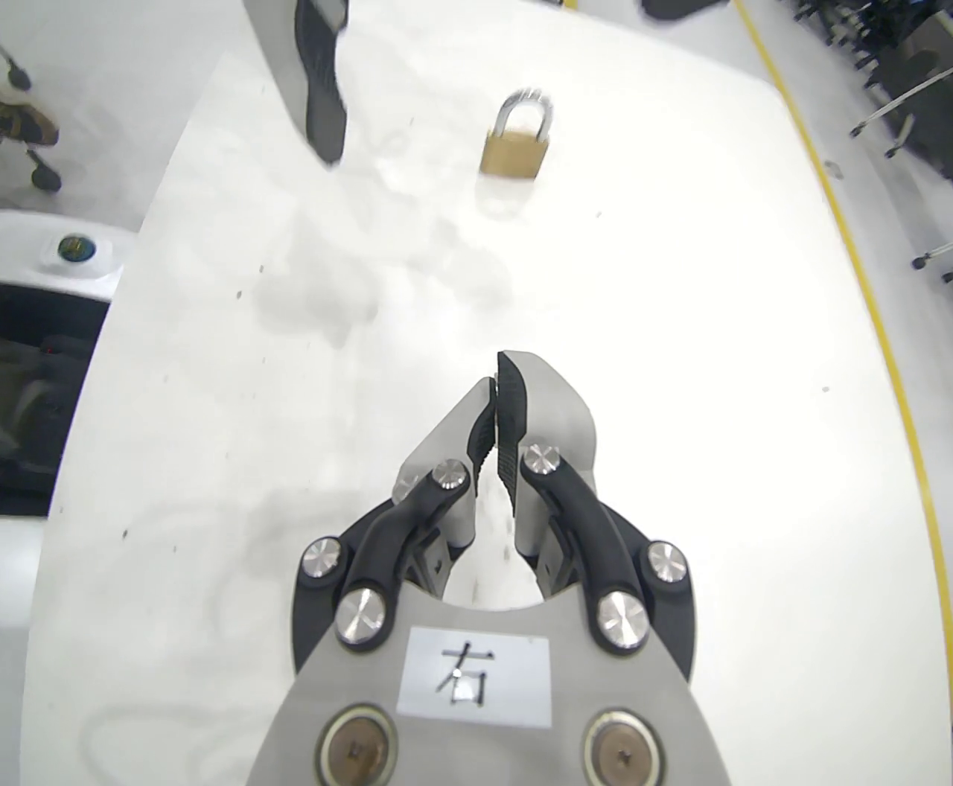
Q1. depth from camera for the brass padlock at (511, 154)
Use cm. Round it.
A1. Somewhere near 25 cm.

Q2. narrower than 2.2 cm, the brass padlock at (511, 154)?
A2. no

